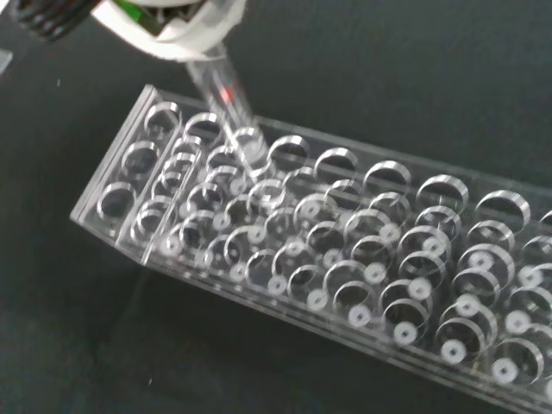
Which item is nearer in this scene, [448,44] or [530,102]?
[530,102]

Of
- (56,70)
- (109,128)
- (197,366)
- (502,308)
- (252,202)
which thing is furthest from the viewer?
(56,70)

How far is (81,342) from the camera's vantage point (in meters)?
0.303

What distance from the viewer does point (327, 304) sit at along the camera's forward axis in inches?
11.05

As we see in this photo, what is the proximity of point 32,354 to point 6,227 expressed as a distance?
0.090 metres

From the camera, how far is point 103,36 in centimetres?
40.0

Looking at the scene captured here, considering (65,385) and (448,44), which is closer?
(65,385)

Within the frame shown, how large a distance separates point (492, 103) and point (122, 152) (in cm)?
21.0

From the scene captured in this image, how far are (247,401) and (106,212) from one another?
0.120m

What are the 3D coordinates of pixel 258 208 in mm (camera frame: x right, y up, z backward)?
(-12, 0, -312)

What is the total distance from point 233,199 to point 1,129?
19.1 cm

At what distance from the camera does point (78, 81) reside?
1.267 feet

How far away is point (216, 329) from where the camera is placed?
0.948 ft

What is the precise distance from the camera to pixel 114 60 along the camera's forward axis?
0.387 metres

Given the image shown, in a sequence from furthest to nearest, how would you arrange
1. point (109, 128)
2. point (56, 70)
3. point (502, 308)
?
point (56, 70), point (109, 128), point (502, 308)

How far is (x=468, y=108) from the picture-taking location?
12.25 inches

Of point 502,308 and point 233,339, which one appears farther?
point 233,339

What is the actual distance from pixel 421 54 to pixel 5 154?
28.9 cm

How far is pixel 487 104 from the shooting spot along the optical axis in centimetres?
31.0

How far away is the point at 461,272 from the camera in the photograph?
27.0cm

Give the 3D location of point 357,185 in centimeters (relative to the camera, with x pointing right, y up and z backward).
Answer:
(4.5, 1.3, -30.0)

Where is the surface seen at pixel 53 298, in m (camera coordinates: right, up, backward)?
(-0.134, -0.055, -0.318)

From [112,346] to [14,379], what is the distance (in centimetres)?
6.1
